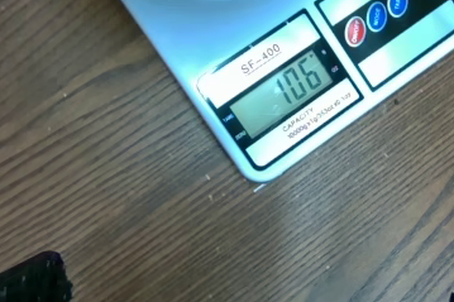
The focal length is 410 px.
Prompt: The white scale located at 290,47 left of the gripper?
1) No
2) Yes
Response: 1

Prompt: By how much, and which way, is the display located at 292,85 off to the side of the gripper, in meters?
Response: right: 0.012 m

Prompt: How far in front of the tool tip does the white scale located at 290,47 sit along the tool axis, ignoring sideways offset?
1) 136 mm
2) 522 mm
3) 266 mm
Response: 1

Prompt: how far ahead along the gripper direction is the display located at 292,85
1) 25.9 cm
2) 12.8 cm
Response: 2

